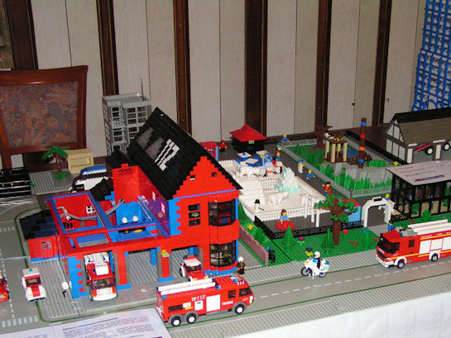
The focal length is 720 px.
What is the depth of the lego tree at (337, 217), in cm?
178.6
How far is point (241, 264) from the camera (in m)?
1.639
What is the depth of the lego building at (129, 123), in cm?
230.8
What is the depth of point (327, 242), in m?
1.749
